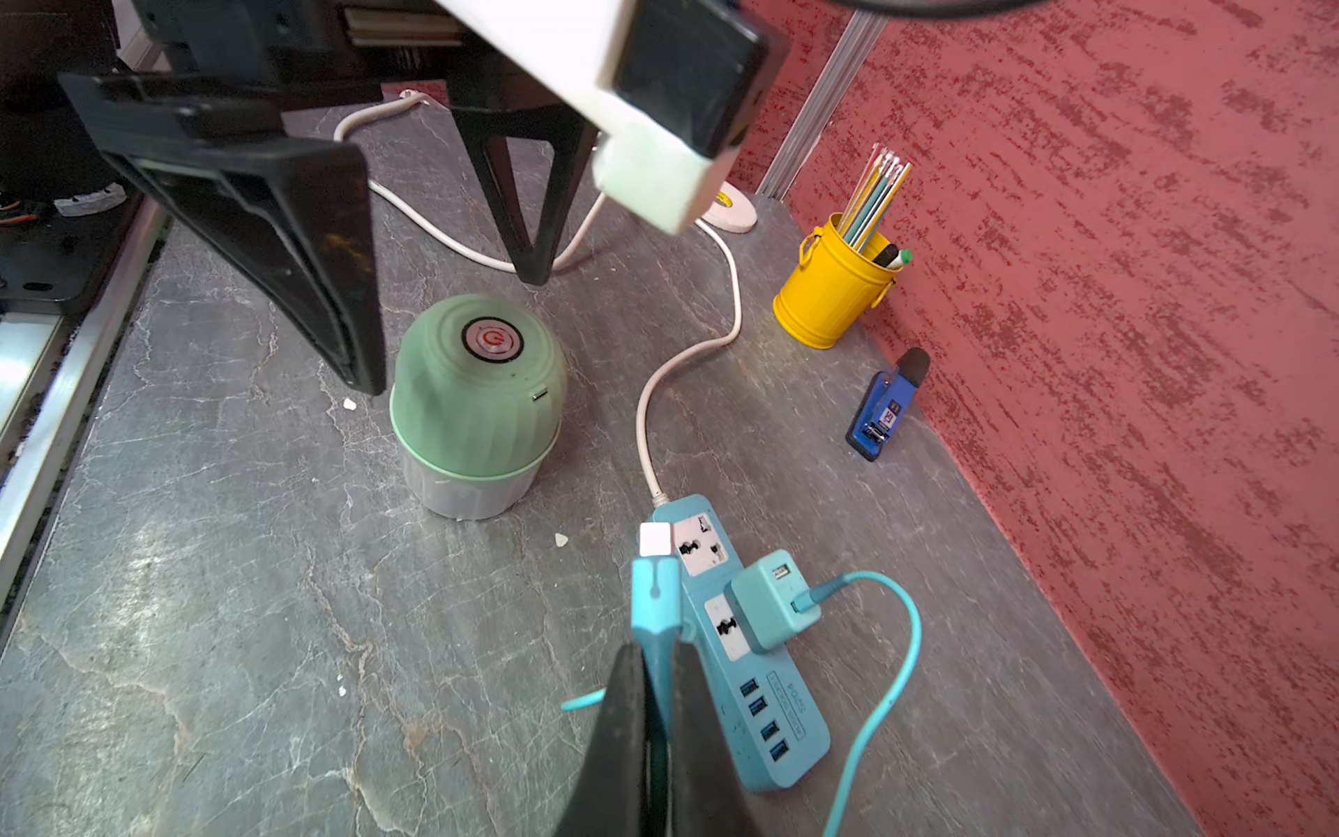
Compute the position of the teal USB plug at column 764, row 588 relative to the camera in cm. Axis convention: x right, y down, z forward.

[5.8, 9.3, 26.3]

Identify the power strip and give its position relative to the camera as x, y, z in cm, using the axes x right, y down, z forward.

[6.5, 17.0, 25.9]

